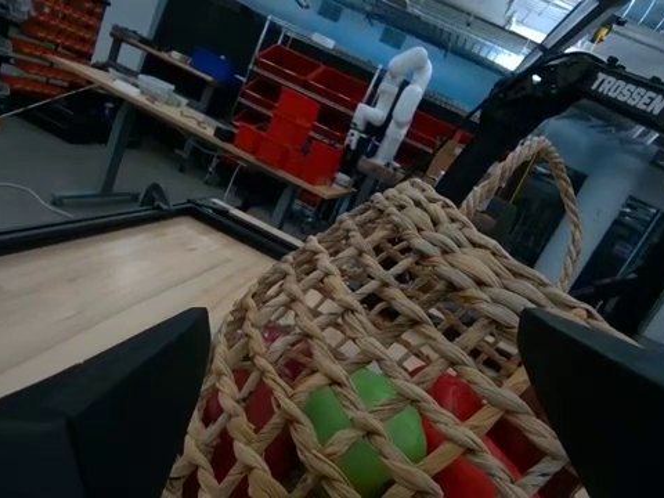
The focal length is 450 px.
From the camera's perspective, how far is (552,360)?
3.66 inches

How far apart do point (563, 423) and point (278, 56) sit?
4.310m

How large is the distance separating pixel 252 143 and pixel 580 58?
1.911 metres

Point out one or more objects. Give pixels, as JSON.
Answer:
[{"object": "handle", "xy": [536, 172]}]

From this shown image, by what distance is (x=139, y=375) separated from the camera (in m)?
0.074

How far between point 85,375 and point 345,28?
488.3cm

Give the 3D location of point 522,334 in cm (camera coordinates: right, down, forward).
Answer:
(4.5, 2.0, 10.6)

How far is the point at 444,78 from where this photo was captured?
449.9cm

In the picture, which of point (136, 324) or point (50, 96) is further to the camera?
point (50, 96)

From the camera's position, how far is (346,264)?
194 mm

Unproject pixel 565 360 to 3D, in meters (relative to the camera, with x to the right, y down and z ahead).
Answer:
(0.047, 0.022, 0.089)

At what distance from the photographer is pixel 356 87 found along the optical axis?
3.900m

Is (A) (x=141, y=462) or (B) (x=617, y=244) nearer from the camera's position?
(A) (x=141, y=462)

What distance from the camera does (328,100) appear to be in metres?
3.830

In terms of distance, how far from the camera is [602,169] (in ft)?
14.589

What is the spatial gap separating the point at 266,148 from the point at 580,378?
7.588 ft

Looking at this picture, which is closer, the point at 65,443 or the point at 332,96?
the point at 65,443

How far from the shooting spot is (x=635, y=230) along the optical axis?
4406mm
